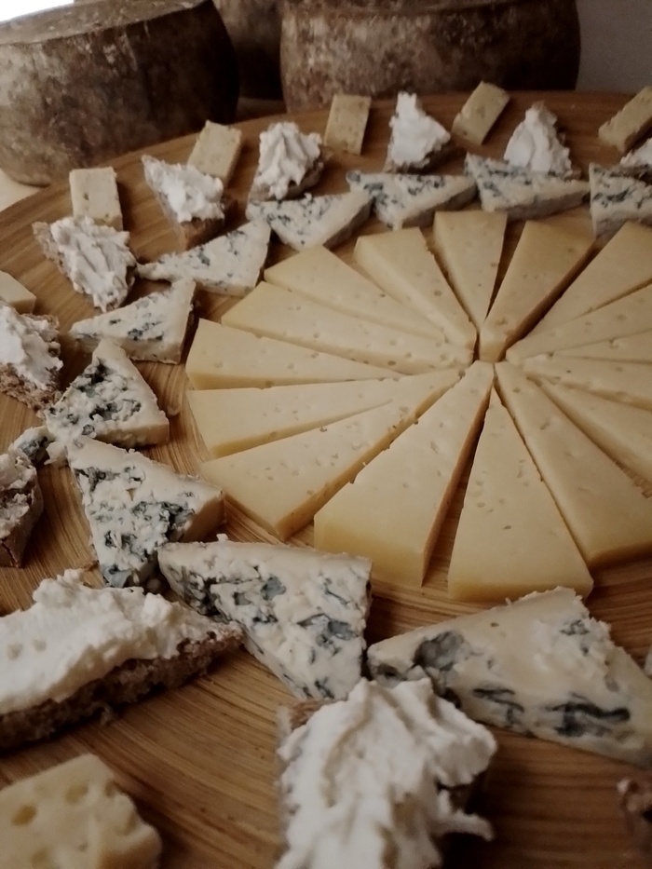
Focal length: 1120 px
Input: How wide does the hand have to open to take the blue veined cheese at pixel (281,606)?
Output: Around 0.032 metres across.
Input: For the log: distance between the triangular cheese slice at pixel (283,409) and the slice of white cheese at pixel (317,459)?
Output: 0.029 metres or so.
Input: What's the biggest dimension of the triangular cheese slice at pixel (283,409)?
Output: I'd say 0.087 metres.
